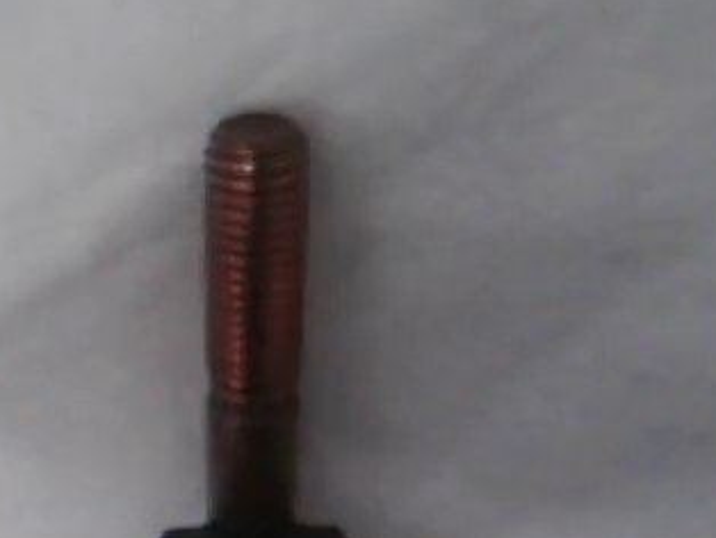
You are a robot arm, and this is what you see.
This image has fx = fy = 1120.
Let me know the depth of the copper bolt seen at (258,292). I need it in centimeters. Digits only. 10.5
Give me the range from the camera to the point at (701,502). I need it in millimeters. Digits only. 137
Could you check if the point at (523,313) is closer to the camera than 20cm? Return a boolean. true
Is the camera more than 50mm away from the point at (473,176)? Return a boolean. true
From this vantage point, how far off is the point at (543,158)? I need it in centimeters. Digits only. 11.0
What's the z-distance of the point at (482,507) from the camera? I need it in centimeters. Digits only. 13.5
